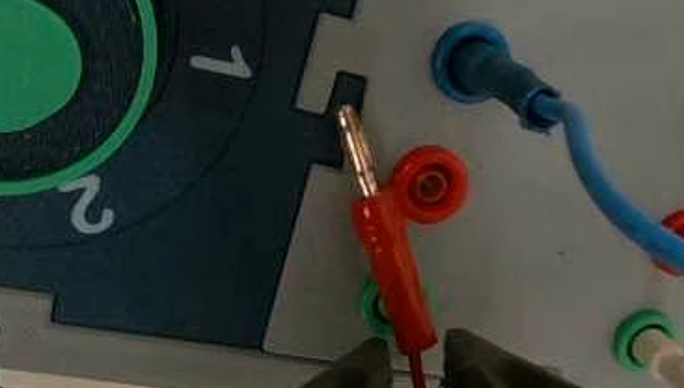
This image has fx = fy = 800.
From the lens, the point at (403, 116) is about 14cm away.
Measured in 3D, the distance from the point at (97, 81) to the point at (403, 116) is 5cm.
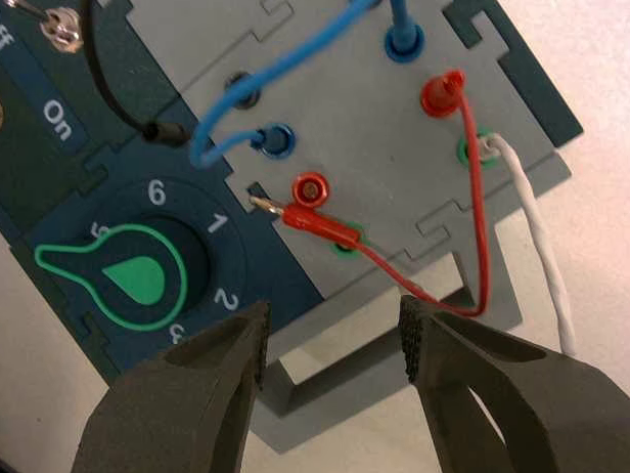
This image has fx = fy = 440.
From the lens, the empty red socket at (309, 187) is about 16cm away.
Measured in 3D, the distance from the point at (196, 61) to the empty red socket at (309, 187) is 6cm.
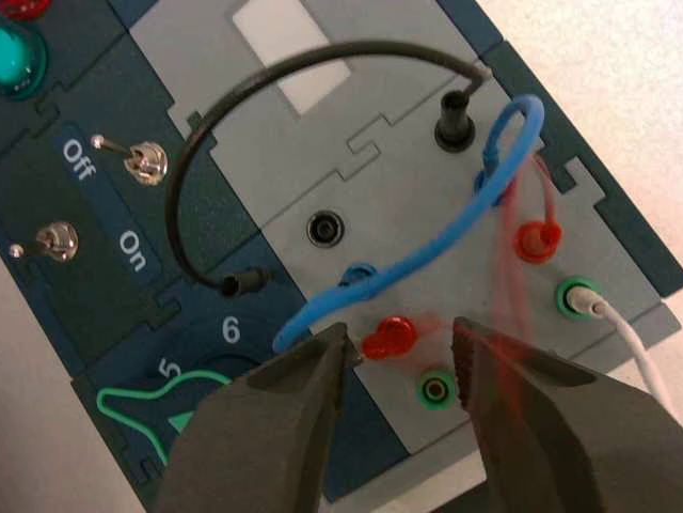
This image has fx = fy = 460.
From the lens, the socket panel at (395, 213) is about 16cm away.
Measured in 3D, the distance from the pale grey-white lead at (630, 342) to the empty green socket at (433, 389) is 6cm.
